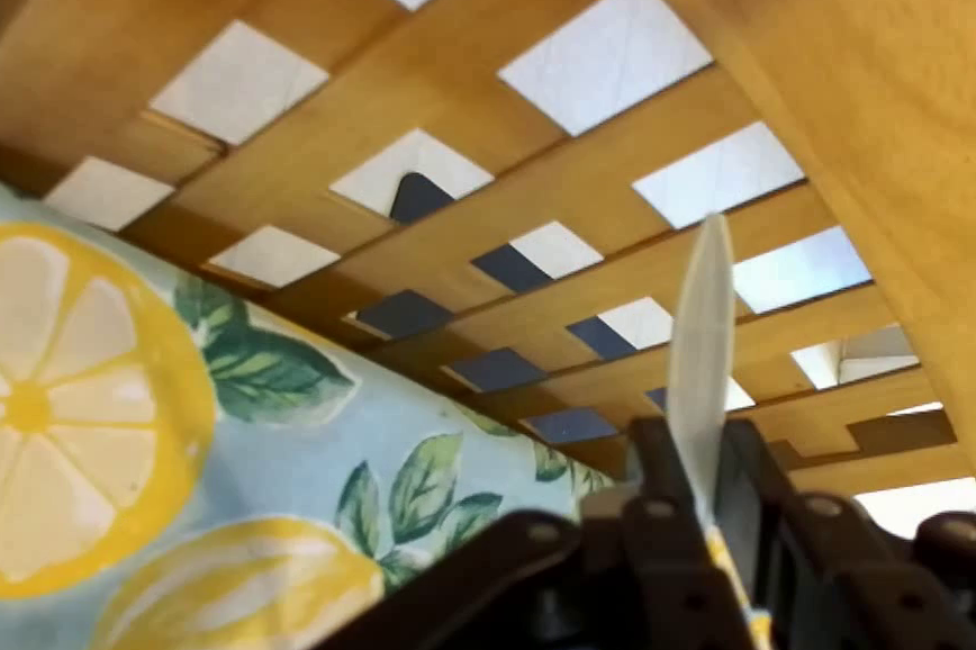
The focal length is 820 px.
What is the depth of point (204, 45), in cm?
17.0
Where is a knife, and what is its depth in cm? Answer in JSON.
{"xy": [705, 334], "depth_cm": 16.1}
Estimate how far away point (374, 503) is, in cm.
24.9
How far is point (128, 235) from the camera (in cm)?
23.4
